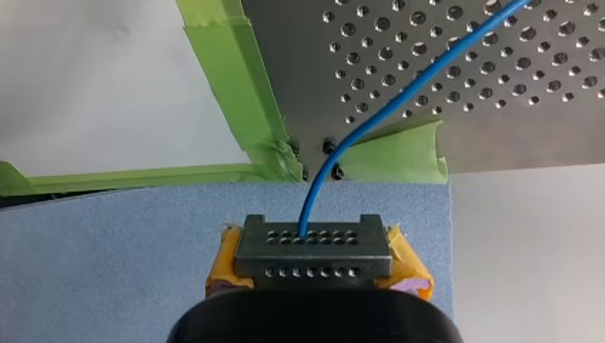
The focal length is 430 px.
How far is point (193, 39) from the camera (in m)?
0.28
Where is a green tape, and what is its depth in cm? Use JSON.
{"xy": [394, 159], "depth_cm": 32.1}
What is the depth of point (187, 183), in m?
0.41
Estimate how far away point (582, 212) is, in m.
0.41
